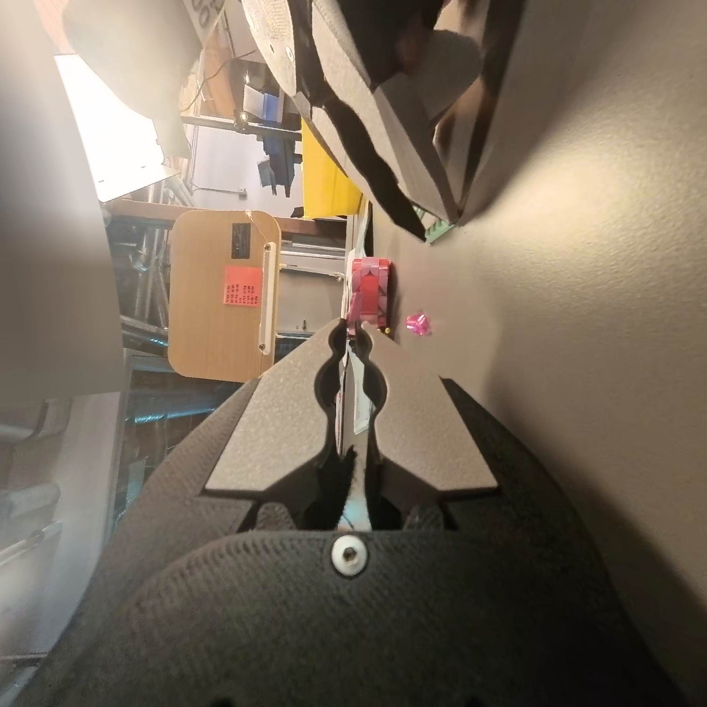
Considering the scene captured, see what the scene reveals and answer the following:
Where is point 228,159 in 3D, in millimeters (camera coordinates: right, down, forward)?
(-2068, -3192, 4892)

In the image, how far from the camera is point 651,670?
4.2 cm

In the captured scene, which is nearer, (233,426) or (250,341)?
(233,426)

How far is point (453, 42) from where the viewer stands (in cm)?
13.2

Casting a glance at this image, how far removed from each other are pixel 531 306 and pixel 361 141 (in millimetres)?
143

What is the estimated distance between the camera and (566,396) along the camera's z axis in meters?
0.080

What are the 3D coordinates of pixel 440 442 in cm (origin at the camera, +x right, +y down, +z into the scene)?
(2.2, 2.3, 7.5)

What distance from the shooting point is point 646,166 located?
2.50 inches

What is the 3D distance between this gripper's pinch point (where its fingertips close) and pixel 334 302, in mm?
4366

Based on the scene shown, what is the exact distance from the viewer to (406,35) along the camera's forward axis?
12.2 centimetres

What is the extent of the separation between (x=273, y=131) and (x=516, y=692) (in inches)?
42.94

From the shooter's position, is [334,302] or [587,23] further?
[334,302]

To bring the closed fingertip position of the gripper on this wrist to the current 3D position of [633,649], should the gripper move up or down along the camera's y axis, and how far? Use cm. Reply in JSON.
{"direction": "down", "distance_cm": 5.9}

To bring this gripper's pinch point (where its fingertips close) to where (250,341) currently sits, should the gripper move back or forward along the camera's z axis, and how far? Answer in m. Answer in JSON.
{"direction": "forward", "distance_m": 0.446}

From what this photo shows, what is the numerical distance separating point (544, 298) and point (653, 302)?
3.0cm

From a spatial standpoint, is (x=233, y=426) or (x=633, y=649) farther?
(x=233, y=426)

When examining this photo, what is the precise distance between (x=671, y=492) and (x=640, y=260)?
0.047 metres

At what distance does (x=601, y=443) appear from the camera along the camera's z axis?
2.73 inches

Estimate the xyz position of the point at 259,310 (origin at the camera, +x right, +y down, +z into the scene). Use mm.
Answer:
(-189, -86, 592)

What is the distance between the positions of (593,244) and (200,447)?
4.34 inches

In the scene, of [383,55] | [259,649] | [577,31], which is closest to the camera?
[259,649]

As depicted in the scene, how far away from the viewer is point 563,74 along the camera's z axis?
0.289 feet

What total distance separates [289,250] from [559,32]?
4.614 m

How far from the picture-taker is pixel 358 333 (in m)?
0.128

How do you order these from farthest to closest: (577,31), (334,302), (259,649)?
(334,302) → (577,31) → (259,649)

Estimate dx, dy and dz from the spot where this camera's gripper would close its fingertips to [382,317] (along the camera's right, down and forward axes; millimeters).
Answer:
(26, -18, 117)

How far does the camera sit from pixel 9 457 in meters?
2.442
